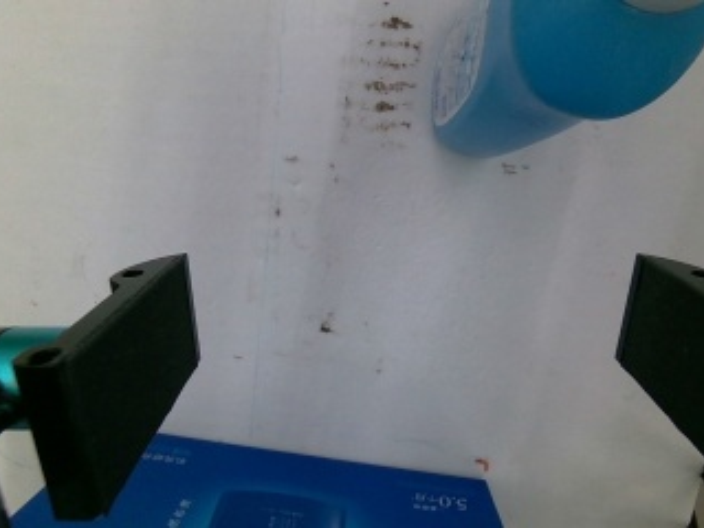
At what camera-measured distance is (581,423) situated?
0.983 feet

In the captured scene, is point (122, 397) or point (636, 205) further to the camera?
point (636, 205)

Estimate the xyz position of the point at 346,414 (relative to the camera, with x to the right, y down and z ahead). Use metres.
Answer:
(-0.003, 0.096, 0.303)

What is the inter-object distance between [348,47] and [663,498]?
347 mm

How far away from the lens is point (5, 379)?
0.070 meters

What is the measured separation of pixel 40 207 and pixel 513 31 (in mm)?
282

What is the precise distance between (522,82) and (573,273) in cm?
19.0

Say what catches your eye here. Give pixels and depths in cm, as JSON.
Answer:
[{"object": "bottle", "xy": [568, 67], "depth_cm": 11.4}]

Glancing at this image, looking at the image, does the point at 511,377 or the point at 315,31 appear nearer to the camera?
the point at 315,31

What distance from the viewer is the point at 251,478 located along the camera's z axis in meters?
0.275

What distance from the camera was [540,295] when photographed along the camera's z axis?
0.943 ft

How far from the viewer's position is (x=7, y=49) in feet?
0.892

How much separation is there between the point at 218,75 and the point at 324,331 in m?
0.160

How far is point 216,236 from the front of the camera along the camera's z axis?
287 millimetres

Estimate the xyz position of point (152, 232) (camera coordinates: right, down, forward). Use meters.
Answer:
(-0.118, -0.019, 0.287)

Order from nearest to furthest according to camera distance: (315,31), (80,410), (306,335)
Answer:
(80,410) → (315,31) → (306,335)

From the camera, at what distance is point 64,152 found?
0.281m

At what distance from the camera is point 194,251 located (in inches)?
11.36
